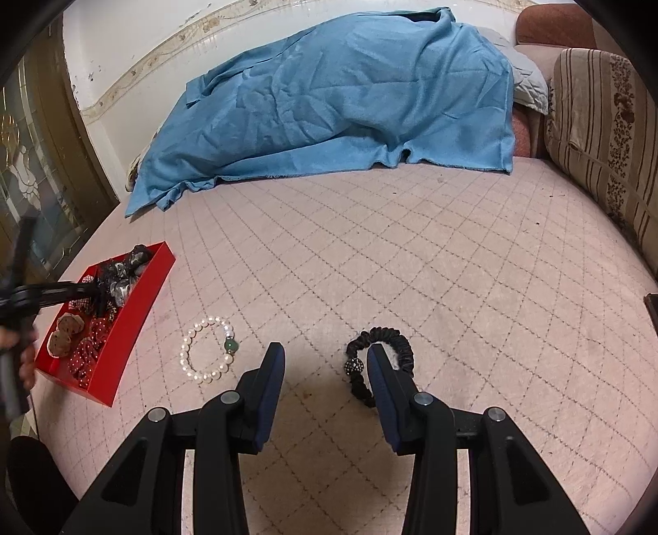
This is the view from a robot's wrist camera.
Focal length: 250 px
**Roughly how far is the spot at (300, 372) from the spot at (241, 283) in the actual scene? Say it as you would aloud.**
thirteen centimetres

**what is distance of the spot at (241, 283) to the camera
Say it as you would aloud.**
twenty-six centimetres

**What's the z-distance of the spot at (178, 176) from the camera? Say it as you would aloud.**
fifty-two centimetres

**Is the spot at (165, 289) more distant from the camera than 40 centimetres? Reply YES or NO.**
NO

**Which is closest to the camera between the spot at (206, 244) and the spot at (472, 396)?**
the spot at (472, 396)

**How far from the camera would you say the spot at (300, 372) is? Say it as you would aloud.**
eighteen centimetres

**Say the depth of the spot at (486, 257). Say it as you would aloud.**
twenty-two centimetres

